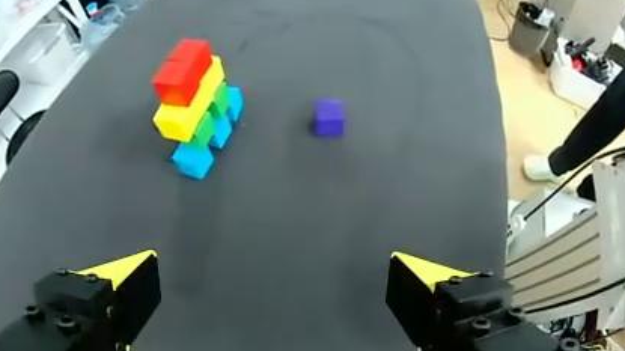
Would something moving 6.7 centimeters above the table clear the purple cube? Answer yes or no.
yes
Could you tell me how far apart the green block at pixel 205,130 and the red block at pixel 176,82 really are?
7.0 centimeters
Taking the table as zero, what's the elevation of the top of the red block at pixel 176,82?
11.8 centimeters
